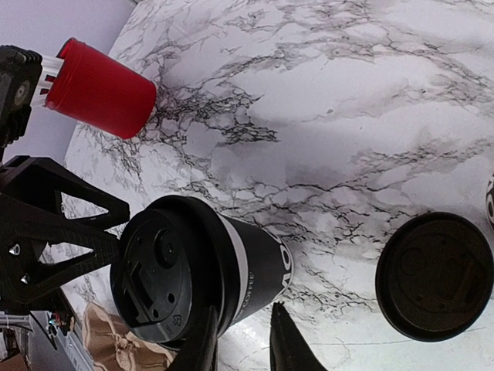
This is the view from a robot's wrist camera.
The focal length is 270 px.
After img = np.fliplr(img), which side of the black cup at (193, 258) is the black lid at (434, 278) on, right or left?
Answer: Left
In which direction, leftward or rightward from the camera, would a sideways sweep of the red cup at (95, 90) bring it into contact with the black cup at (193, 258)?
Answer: Rightward
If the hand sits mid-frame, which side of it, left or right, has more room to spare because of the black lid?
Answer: Left
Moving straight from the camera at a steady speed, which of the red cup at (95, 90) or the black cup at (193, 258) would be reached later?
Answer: The red cup
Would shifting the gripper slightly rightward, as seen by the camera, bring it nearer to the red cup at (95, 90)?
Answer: No
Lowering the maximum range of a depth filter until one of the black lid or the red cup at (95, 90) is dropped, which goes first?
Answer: The red cup
